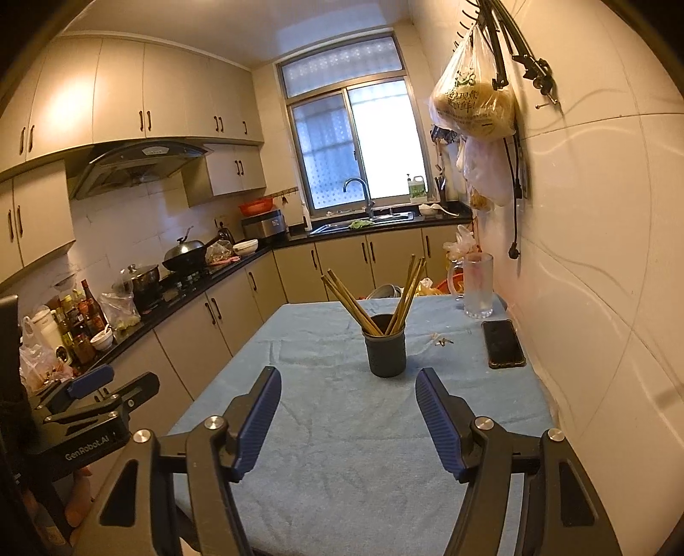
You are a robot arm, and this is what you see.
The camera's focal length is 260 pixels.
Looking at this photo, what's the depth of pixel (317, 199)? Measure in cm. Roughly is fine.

233cm

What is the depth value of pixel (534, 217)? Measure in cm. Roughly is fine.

56cm

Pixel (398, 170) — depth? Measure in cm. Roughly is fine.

202cm

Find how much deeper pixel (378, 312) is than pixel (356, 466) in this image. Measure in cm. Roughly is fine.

41cm

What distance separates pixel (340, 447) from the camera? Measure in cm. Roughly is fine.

36cm

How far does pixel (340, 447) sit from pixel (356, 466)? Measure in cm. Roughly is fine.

5cm

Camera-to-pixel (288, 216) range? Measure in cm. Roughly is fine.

231cm

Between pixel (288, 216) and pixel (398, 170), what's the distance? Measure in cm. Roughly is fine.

107cm

